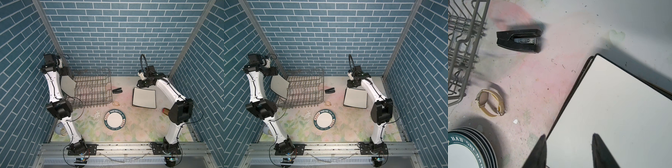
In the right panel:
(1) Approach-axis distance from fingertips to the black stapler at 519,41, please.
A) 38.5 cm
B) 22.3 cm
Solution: B)
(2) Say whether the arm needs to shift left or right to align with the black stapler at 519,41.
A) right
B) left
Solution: B)
